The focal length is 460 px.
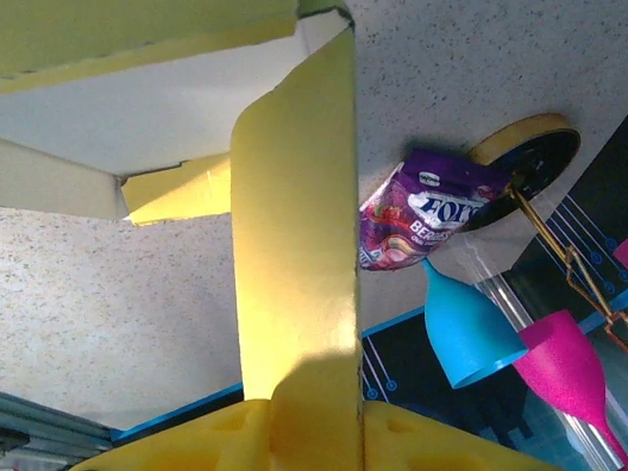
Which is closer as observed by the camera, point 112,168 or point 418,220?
point 112,168

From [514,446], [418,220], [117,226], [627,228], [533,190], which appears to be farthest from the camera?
[514,446]

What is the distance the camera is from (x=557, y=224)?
668mm

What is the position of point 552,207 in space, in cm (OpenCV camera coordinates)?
(33.3, -3.9, 64.9)

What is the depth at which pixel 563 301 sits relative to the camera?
715 millimetres

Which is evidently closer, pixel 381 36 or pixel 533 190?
pixel 381 36

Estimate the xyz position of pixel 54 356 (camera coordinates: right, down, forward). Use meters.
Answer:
(-0.246, 0.114, 0.428)

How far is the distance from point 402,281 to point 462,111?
0.318m

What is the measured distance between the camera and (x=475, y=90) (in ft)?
1.170

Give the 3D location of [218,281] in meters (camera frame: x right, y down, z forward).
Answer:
(-0.091, 0.044, 0.436)

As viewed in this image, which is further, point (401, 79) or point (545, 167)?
point (545, 167)

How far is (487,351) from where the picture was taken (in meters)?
0.426

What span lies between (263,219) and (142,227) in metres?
0.256

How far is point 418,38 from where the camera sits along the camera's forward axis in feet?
0.952

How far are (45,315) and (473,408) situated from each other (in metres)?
0.672

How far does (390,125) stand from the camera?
350 millimetres

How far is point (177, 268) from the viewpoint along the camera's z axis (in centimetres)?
39.1

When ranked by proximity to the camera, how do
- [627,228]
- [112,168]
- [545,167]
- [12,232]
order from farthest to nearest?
[627,228]
[545,167]
[12,232]
[112,168]

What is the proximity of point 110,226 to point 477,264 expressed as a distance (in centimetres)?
56.9

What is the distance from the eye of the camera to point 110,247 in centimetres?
33.3

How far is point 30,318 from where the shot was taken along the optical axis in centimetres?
36.4

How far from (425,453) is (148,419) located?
29.02 inches

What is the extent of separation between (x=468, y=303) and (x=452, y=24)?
0.267 metres
